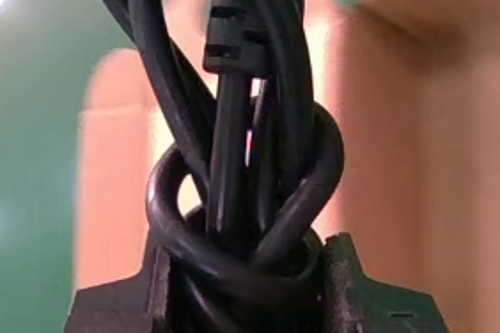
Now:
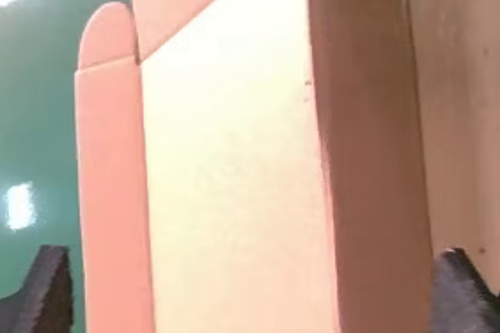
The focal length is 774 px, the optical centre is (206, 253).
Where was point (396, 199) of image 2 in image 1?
[401, 277]
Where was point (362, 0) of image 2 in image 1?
[382, 86]
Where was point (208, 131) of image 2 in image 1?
hidden
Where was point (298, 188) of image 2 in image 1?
hidden
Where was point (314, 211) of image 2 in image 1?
hidden
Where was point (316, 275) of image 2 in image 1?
out of view
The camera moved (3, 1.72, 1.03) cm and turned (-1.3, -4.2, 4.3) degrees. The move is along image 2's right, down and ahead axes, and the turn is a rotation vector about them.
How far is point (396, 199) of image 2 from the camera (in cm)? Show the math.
Match in image 1: (401, 277)
Lens distortion: small
With the camera's turn undone = (401, 277) rotated by (1.3, 4.2, -4.3) degrees = (463, 243)
Parallax in x = 463 - 396 = 67 px
Pixels from centre = 463 - 206 = 257 px
Depth = (focal length * move right - pixels from centre * move ahead) / parallax = (774 * 3 - 257 * 1.03) / 67 = (2322 - 264.71) / 67 = 2057.29 / 67 = 30.7 cm
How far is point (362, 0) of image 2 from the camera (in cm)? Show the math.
Match in image 1: (382, 86)
Lens distortion: small
With the camera's turn undone = (382, 86) rotated by (1.3, 4.2, -4.3) degrees = (430, 49)
Parallax in x = 430 - 362 = 68 px
Pixels from centre = 430 - 206 = 224 px
Depth = (focal length * move right - pixels from centre * move ahead) / parallax = (774 * 3 - 224 * 1.03) / 68 = (2322 - 230.72) / 68 = 2091.28 / 68 = 30.8 cm
